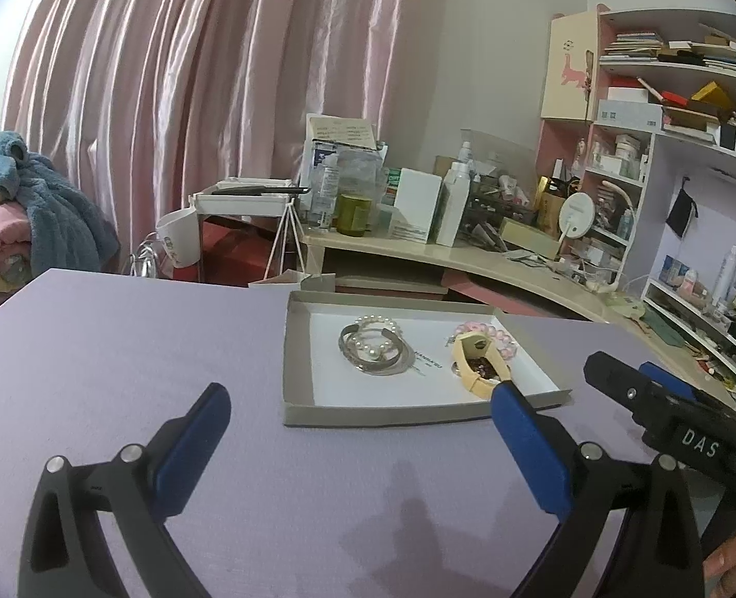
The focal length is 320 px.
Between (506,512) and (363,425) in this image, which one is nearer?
(506,512)

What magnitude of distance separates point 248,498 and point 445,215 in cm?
82.2

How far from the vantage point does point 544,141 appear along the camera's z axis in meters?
1.093

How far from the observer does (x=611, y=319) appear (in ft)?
2.081

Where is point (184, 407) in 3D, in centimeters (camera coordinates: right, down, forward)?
(-15.1, 9.0, 21.9)

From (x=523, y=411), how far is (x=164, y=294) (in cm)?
42.5

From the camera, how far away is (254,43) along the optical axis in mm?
682

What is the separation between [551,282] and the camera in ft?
2.584

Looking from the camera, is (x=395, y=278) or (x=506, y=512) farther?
(x=395, y=278)

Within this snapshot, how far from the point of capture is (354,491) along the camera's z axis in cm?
19.0

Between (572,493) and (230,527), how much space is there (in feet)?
0.611

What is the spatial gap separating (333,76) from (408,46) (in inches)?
11.79

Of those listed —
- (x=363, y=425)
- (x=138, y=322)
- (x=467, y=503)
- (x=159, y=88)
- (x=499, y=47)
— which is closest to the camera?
(x=467, y=503)

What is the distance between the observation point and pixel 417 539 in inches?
6.30

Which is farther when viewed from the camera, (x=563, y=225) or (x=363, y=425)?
(x=563, y=225)

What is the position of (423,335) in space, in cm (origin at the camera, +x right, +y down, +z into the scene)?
(7.0, 4.6, 39.3)

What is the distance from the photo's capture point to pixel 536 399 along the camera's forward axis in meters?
0.275

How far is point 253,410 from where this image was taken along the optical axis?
0.238 meters

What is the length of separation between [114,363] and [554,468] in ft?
1.126

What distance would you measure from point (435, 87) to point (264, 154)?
0.654 metres

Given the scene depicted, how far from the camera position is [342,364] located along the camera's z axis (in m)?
0.315

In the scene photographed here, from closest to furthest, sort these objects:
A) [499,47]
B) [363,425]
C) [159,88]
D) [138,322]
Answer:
[363,425] < [138,322] < [159,88] < [499,47]

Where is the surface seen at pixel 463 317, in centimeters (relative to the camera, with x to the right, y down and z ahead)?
(13.6, 2.6, 44.1)
